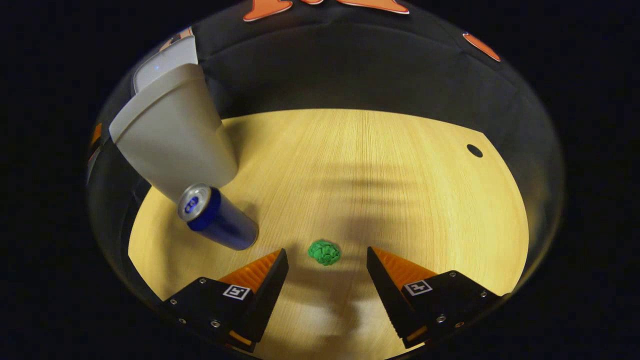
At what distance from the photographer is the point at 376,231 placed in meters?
0.194

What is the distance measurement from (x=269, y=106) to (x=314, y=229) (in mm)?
416

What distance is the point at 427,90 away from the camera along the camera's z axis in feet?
0.865

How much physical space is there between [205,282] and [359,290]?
163 mm

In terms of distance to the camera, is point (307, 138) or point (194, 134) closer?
point (194, 134)

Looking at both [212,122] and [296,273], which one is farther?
[212,122]

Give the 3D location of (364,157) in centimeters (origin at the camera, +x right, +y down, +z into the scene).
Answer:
(7.8, -5.6, 27.7)

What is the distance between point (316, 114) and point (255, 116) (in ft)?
0.652

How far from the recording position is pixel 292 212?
22.3 cm

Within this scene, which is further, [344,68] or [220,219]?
[344,68]

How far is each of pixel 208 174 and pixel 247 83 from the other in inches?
11.99

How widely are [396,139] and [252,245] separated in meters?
0.345

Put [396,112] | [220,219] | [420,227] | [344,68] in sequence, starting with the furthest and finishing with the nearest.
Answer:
[396,112] > [344,68] > [420,227] > [220,219]

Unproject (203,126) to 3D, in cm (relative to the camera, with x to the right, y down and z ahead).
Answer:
(-19.1, -10.8, 19.1)

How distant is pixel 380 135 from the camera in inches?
12.40

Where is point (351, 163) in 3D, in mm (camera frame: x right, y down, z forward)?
(52, -41, 270)

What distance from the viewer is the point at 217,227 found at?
0.130 meters

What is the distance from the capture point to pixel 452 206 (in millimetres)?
195

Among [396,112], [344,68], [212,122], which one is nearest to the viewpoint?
[212,122]

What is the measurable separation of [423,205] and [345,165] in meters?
0.150

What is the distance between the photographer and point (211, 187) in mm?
133

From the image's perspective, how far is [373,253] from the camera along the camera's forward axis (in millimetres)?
131

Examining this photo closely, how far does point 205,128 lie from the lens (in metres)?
0.196
